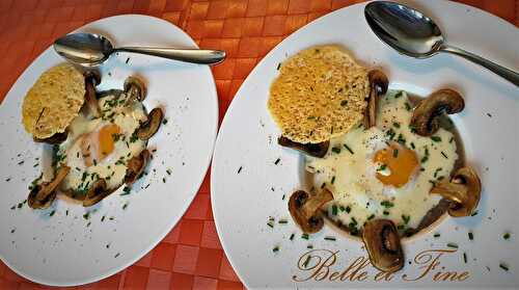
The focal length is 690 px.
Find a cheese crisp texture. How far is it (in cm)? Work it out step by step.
Location: (319, 95)
Edge pixels: (279, 126), (356, 63)
Size in pixels = sqrt((356 - 279)**2 + (126 - 63)**2) = 99 px
Actual size ~ 8.6 cm
Depth = focal length * actual size / size in pixels = 690 * 8.6 / 99 = 59.9 cm
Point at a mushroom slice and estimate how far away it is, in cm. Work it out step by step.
Location: (374, 96)
Edge pixels: (367, 128), (380, 71)
Size in pixels = sqrt((380 - 367)**2 + (128 - 71)**2) = 58 px
Actual size ~ 5.0 cm
Depth = focal length * actual size / size in pixels = 690 * 5.0 / 58 = 59.5 cm
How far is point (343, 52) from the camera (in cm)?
60.7
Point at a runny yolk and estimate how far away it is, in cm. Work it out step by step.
Location: (397, 164)
Edge pixels: (394, 142), (399, 186)
Size in pixels = sqrt((399 - 394)**2 + (186 - 142)**2) = 44 px
Actual size ~ 3.6 cm
Depth = focal length * actual size / size in pixels = 690 * 3.6 / 44 = 56.5 cm
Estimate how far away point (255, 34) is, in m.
0.698
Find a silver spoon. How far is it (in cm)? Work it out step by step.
Location: (104, 48)
Edge pixels: (54, 46), (224, 56)
Size in pixels = sqrt((224 - 54)**2 + (56 - 46)**2) = 170 px
Actual size ~ 17.9 cm
Depth = focal length * actual size / size in pixels = 690 * 17.9 / 170 = 72.7 cm
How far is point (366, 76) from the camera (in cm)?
59.2
